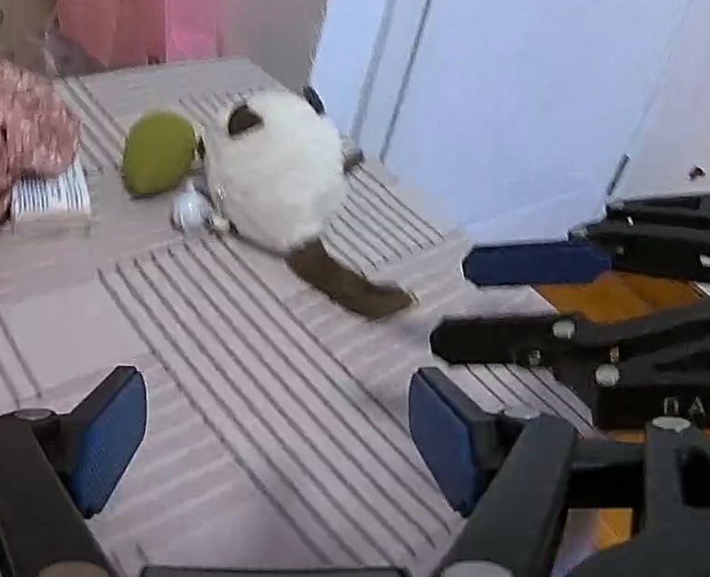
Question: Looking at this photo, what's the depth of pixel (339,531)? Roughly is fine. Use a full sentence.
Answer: Pixel (339,531) has a depth from the camera of 25cm.

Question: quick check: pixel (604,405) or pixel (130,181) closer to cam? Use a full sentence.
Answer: Weighing pixel (604,405) against pixel (130,181) for camera distance, the nearer is pixel (604,405).

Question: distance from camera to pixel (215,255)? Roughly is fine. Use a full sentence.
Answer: The range from the camera to pixel (215,255) is 35cm.

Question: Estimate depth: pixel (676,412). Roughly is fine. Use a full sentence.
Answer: Pixel (676,412) appears at a camera distance of 17cm.

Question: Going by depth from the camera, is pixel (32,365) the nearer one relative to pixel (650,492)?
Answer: no

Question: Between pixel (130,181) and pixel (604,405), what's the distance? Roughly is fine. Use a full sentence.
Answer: As the crow flies, pixel (130,181) to pixel (604,405) is 28cm.

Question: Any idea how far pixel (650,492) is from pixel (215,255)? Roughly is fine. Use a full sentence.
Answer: The straight-line distance between pixel (650,492) and pixel (215,255) is 30cm.

